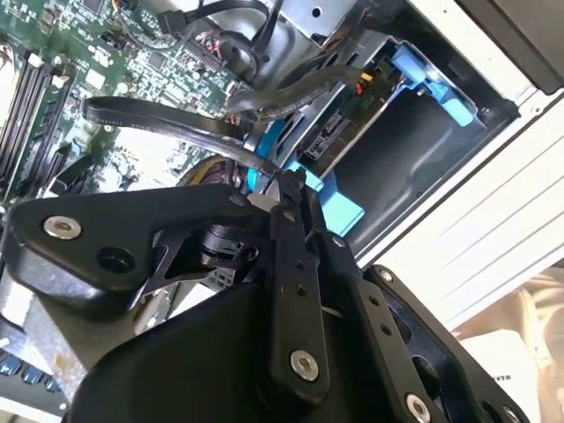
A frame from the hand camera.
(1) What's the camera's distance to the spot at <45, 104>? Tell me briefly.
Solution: Around 0.283 metres.
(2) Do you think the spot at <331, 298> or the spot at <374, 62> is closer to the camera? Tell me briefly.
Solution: It looks like the spot at <331, 298> is nearer.
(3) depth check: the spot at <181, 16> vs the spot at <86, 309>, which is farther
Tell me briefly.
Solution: The spot at <181, 16> is the farther one.
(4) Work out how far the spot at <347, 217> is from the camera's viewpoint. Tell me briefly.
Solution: That's 0.198 metres.
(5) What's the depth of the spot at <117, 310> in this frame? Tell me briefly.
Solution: 0.066 metres.
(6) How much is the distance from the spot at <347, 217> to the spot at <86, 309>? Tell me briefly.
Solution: Close to 0.154 metres.
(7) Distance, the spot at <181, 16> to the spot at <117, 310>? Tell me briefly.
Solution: They're about 0.243 metres apart.
